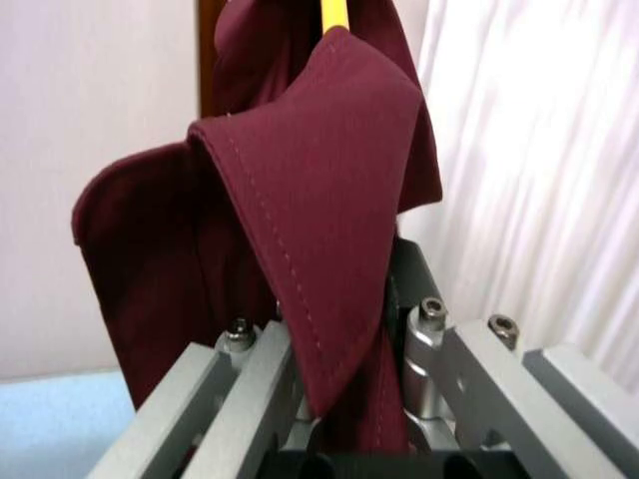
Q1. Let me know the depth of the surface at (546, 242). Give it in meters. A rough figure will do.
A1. The camera is 0.39 meters from the surface at (546, 242).

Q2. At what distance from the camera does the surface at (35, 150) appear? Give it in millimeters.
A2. The surface at (35, 150) sits about 500 millimeters away.

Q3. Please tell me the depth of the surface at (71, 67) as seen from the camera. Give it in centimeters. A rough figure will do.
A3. Its depth is about 48 centimeters.

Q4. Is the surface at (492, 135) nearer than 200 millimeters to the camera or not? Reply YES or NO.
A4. NO

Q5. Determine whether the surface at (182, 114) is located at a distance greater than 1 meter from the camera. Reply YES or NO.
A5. NO

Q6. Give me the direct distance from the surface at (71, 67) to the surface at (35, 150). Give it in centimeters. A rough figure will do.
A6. Just about 11 centimeters.

